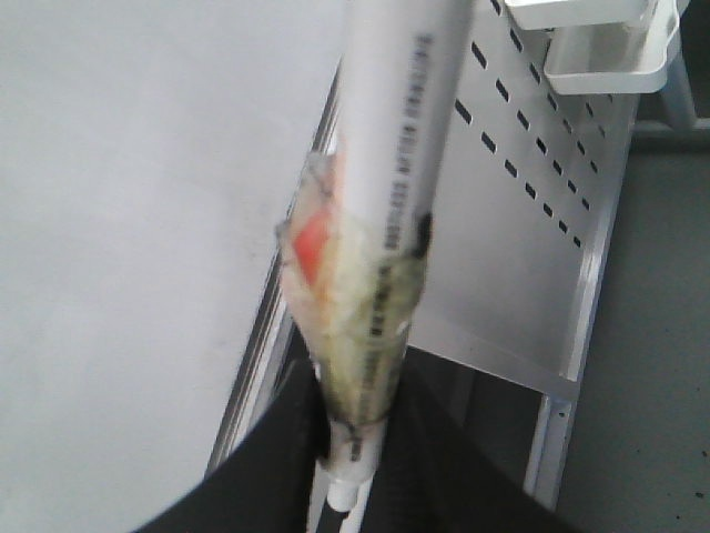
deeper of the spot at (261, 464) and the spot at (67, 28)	The spot at (67, 28)
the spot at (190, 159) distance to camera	191 mm
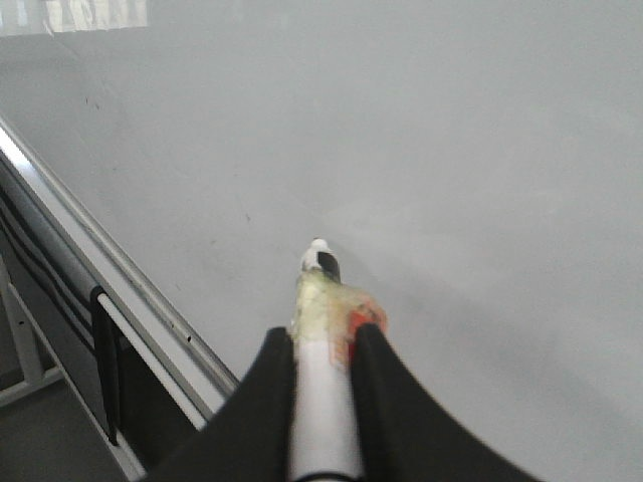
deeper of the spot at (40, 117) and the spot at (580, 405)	The spot at (40, 117)
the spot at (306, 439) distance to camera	89 mm
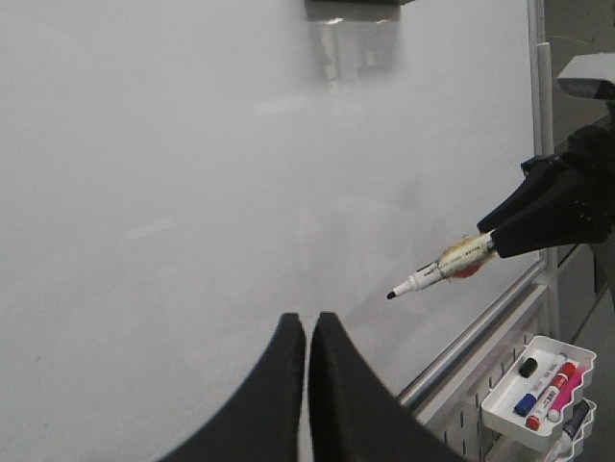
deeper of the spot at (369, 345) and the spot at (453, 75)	The spot at (453, 75)
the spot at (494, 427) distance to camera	603 mm
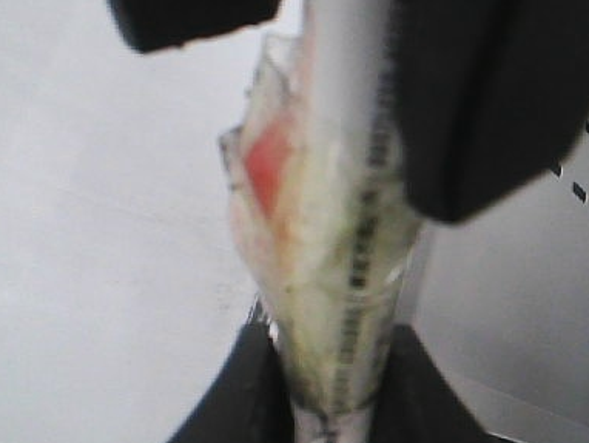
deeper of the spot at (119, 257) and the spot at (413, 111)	The spot at (119, 257)
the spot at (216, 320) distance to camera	236 mm
